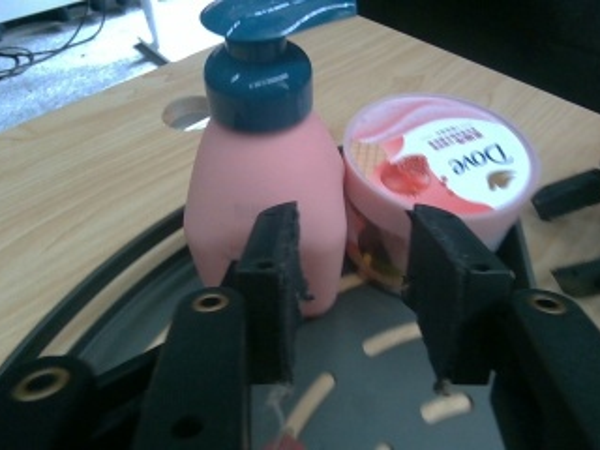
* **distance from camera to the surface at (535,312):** 6.7 centimetres
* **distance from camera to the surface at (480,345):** 7.7 centimetres
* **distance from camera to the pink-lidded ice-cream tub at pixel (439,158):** 19.5 centimetres
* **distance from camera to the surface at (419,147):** 20.0 centimetres
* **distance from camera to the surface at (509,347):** 6.9 centimetres
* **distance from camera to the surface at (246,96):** 13.5 centimetres
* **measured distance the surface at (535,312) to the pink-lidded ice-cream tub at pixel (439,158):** 13.9 centimetres
